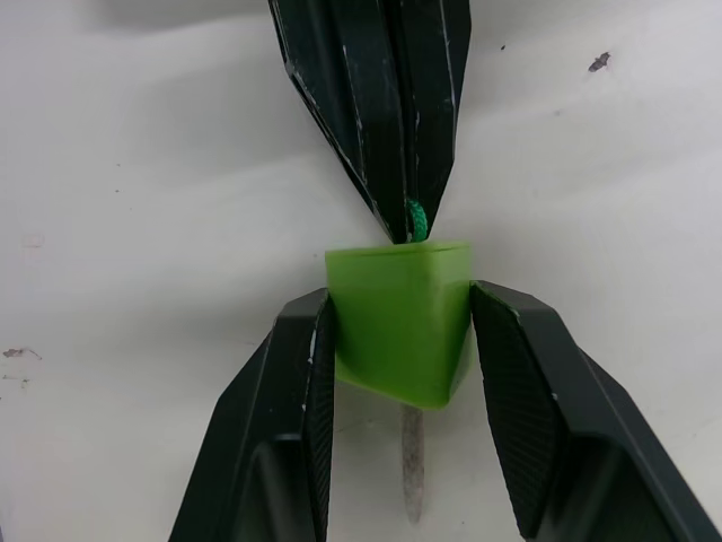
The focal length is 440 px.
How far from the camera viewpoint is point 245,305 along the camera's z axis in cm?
10.2

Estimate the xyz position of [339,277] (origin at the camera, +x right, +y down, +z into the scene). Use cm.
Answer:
(-0.5, 0.2, 9.3)

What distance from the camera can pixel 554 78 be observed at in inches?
4.15

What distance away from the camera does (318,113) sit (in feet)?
0.274

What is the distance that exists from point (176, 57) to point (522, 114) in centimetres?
8.3

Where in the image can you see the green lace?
(416,218)

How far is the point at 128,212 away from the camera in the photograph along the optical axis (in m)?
0.103

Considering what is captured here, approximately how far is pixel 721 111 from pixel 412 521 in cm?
12.2

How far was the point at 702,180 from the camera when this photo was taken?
0.104 metres

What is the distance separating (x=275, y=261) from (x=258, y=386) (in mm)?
42

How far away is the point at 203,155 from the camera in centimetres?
10.3

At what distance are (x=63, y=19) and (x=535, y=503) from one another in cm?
14.0

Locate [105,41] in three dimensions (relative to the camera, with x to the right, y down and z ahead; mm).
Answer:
(-61, -54, 103)

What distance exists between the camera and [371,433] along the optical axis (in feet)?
0.329

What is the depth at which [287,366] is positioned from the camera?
0.068m
